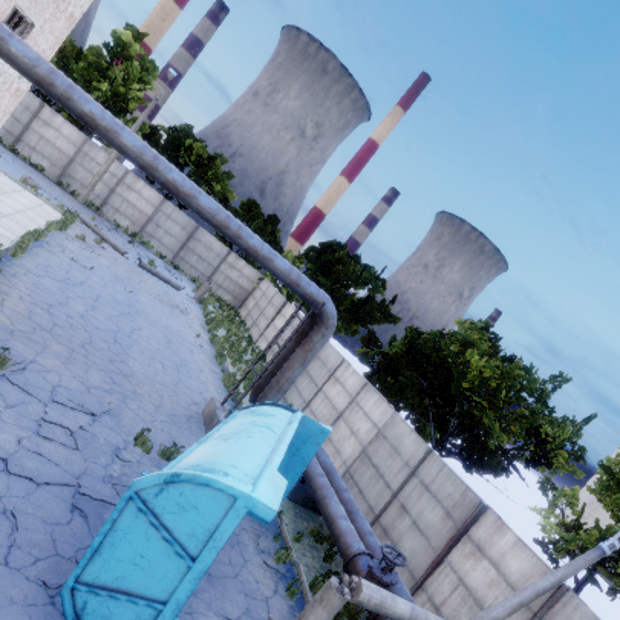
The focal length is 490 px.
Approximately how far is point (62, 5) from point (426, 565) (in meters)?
22.2

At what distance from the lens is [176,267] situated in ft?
127

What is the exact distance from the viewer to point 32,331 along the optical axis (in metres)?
13.0

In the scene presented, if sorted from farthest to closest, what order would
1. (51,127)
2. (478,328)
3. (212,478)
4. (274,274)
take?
(51,127), (478,328), (274,274), (212,478)

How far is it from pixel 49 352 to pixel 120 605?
827 centimetres

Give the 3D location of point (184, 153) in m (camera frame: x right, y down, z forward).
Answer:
(-9.60, -11.92, 42.11)

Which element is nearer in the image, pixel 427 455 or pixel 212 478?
pixel 212 478

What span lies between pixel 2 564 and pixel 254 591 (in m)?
4.44

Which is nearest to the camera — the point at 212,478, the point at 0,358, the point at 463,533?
the point at 212,478

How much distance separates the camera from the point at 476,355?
17261 millimetres

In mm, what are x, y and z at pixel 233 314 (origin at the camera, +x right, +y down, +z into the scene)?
(-5509, 600, 37631)

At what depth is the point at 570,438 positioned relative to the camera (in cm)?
1782

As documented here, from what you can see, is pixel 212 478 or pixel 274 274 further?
pixel 274 274

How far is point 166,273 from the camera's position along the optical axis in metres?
34.3

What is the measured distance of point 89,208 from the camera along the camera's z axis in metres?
36.6

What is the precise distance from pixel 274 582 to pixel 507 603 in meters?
4.86

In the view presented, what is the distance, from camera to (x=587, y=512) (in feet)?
235

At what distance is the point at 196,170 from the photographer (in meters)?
43.9

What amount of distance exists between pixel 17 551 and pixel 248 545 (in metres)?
4.89

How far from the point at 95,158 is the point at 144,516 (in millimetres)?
35713

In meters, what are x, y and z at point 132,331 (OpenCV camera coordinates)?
(-6.27, 0.92, 18.45)

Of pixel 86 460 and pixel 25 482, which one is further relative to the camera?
pixel 86 460

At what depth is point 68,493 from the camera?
8.25 m
